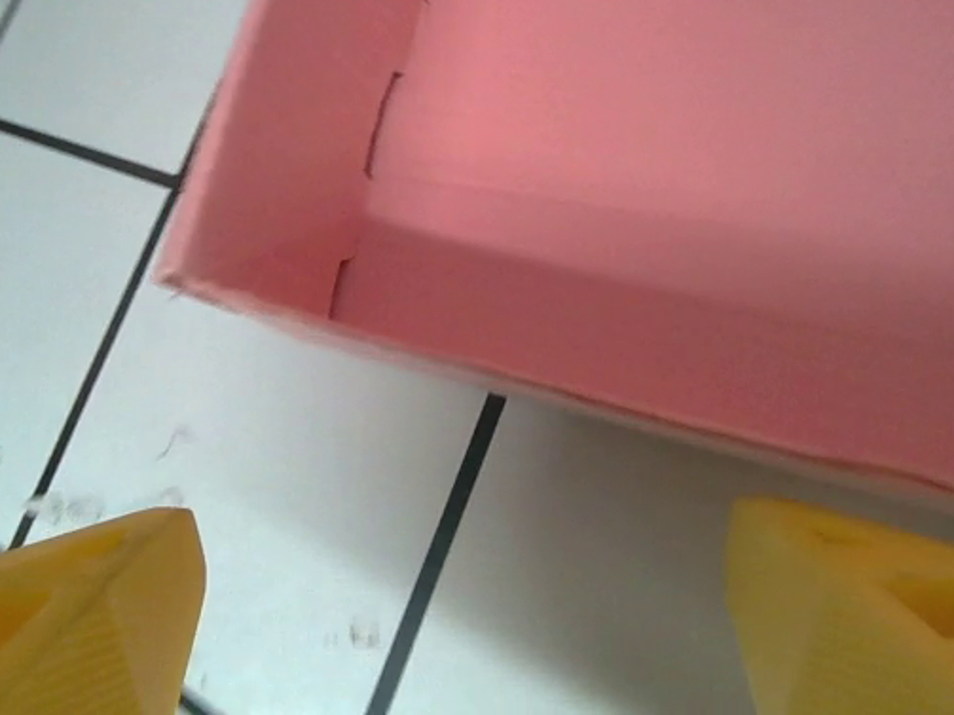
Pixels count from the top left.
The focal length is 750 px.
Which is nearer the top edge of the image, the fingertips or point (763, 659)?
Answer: the fingertips
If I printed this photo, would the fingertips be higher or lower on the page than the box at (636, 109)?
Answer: lower
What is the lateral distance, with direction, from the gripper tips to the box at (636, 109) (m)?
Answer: right by 0.036 meters
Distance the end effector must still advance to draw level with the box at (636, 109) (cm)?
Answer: about 7.9 centimeters
